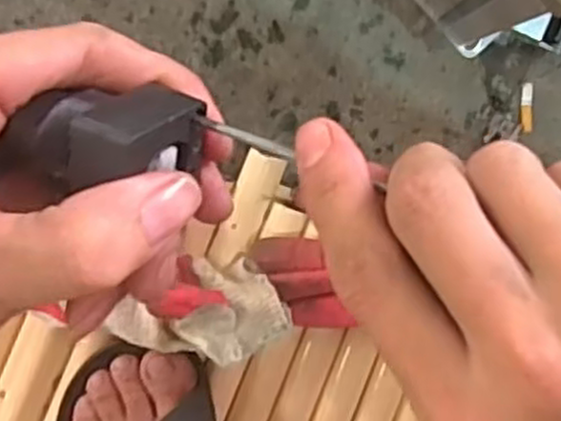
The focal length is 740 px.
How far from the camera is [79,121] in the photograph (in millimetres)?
200

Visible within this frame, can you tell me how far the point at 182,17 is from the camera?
1.886ft

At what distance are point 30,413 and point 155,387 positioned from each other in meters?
0.091

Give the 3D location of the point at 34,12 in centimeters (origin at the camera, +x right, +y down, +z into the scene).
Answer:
(-16.6, -14.4, 58.8)

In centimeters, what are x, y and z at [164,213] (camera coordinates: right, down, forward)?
(-2.6, 0.0, 20.3)

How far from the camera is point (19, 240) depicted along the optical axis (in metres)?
0.194

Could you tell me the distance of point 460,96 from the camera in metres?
0.565

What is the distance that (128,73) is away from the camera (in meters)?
0.221

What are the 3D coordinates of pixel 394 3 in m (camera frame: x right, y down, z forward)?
(0.087, -0.160, 0.562)

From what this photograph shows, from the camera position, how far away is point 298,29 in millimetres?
572

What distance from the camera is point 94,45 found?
0.219 meters

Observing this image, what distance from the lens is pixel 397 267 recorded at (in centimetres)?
17.5

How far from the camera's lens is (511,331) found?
152 millimetres
